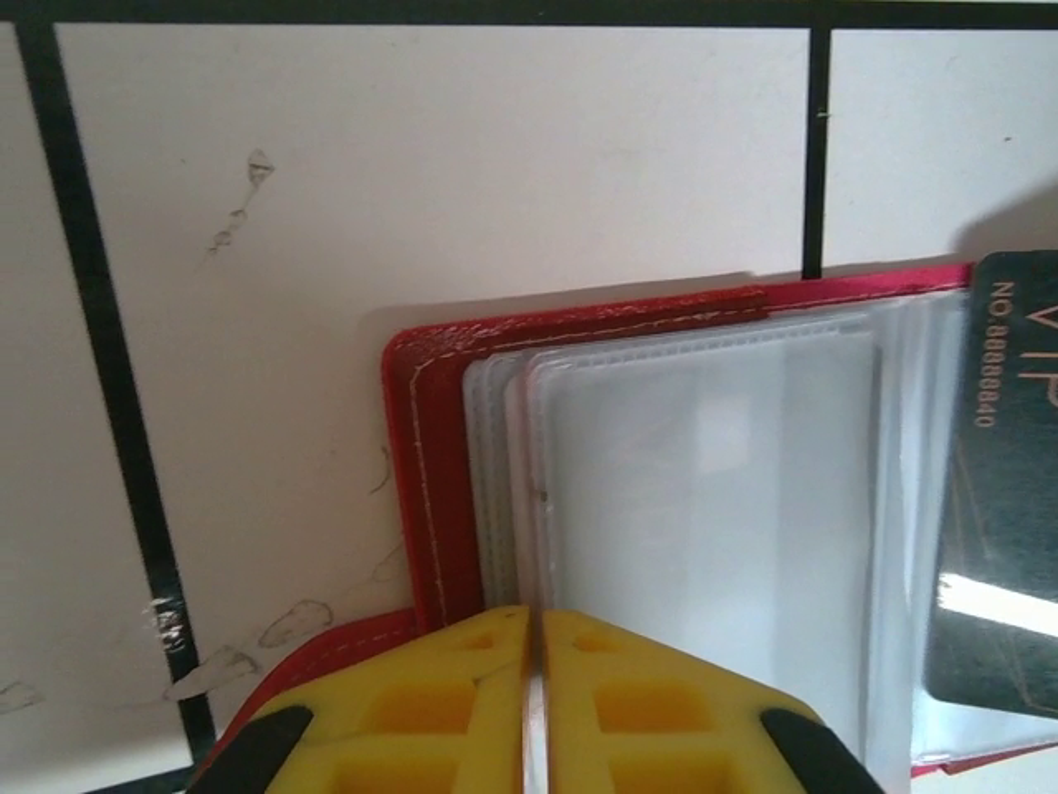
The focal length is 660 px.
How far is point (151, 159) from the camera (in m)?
0.075
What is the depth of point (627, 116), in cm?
8.9
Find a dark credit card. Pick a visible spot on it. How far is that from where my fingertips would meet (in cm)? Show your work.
Where the fingertips would meet: pixel (535, 639), depth ≈ 9.4 cm
Dark credit card: pixel (994, 627), depth ≈ 11.6 cm
Ahead = object depth − fingertip depth = 11.6 − 9.4 = 2.2 cm
Right of the fingertips ≈ 8.3 cm
Down from the fingertips ≈ 0.6 cm
Distance = √(ahead² + right² + down²) = √(2.2² + 8.3² + 0.6²) = 8.6 cm
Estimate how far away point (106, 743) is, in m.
0.089
